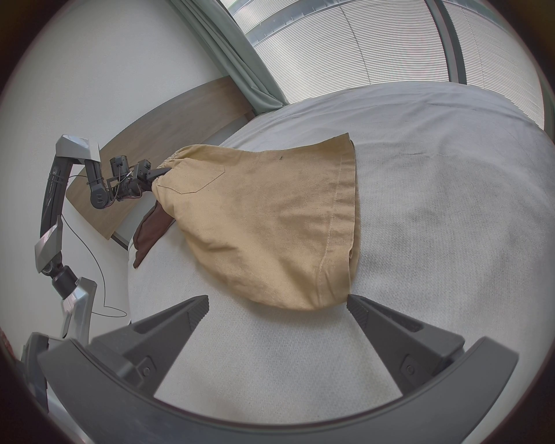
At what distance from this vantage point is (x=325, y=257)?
4.64 inches

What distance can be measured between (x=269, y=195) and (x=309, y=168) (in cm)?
7.5

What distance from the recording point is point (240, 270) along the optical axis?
13.3 cm

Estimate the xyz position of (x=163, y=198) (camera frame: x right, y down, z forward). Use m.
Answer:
(-0.218, -0.047, 0.245)

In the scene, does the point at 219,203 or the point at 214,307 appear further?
the point at 219,203

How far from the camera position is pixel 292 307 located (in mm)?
103

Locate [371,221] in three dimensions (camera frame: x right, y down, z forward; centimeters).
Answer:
(8.9, -0.1, 12.7)

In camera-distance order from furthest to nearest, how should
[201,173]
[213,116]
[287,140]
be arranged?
1. [213,116]
2. [287,140]
3. [201,173]

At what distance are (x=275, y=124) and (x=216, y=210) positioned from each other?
561mm

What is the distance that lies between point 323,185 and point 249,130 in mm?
751

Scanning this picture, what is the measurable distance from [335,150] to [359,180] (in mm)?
75

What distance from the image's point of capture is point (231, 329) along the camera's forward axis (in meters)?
0.121

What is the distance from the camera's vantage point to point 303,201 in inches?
6.98

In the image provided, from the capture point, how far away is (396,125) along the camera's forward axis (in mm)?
206

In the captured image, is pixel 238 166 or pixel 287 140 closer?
pixel 238 166

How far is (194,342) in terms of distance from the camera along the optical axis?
0.406ft

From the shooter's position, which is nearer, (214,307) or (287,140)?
(214,307)

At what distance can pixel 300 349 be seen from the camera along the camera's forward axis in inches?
3.48

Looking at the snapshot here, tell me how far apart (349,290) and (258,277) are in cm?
7.5

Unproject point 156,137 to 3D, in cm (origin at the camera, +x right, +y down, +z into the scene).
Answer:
(-74.0, -52.3, 69.0)

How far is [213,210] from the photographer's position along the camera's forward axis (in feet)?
0.702

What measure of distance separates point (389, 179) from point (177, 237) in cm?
40.7

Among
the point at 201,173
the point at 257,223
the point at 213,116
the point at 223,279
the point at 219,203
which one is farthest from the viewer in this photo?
the point at 213,116
